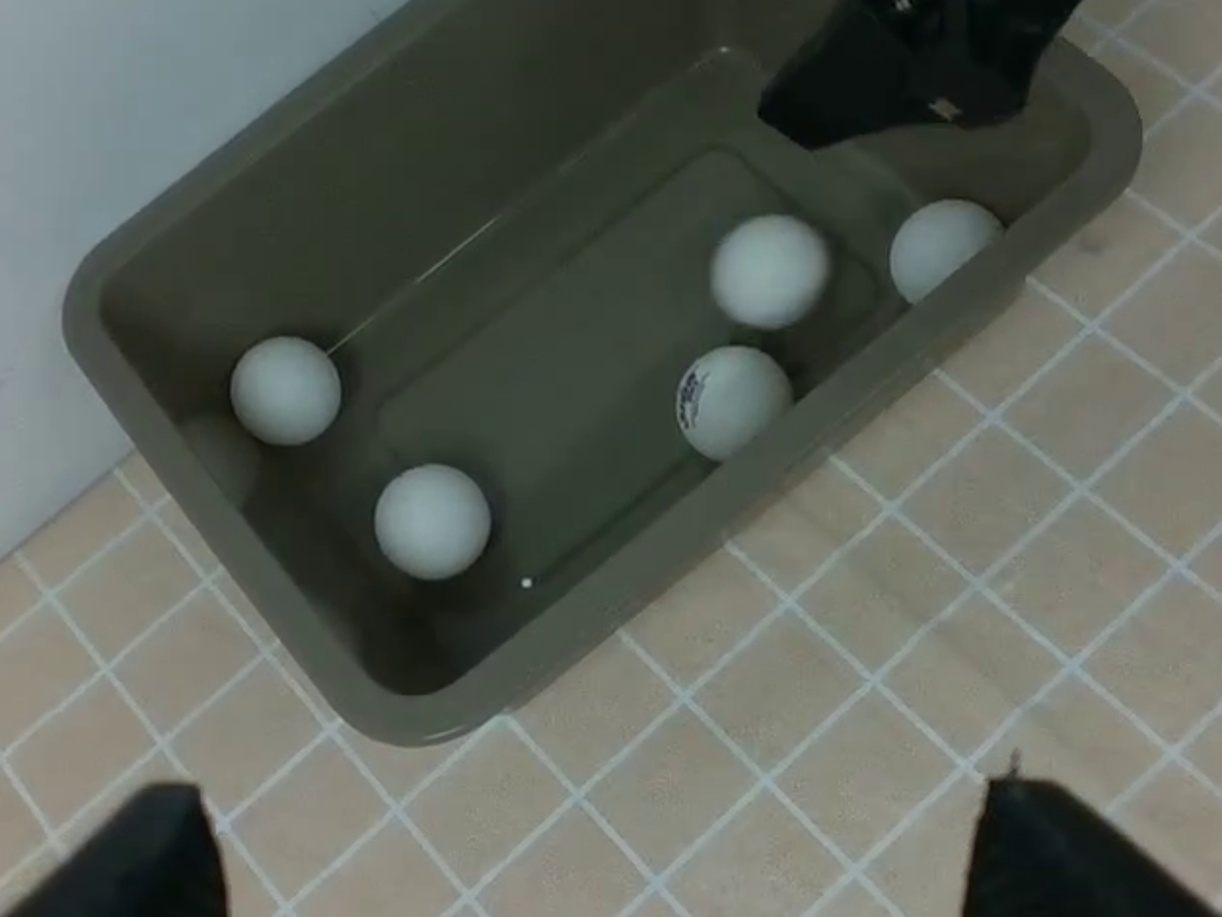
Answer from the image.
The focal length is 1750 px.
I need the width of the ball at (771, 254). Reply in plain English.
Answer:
3.9 centimetres wide.
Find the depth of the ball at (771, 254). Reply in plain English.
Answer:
Depth: 60.6 centimetres.
